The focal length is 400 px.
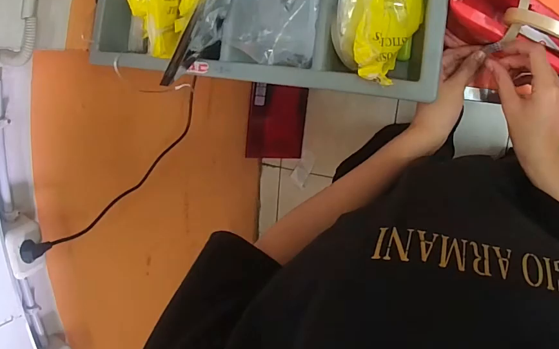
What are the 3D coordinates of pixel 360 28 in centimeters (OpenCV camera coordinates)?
(7.2, -13.6, 34.3)

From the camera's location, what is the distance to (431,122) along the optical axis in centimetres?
39.6

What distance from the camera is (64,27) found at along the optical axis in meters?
0.490

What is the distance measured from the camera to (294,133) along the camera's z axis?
1.490 metres

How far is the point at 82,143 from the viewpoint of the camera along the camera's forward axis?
26.80 inches

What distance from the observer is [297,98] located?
145.5cm

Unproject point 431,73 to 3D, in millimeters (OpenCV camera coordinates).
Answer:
(153, -102, 371)

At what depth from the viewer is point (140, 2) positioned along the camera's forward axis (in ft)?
1.330

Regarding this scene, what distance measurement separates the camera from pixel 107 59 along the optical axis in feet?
1.816

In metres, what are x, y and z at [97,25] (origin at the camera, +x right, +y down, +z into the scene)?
(-0.294, -0.206, 0.532)

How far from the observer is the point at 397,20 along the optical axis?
1.268ft

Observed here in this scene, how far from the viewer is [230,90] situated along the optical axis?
1.222 metres
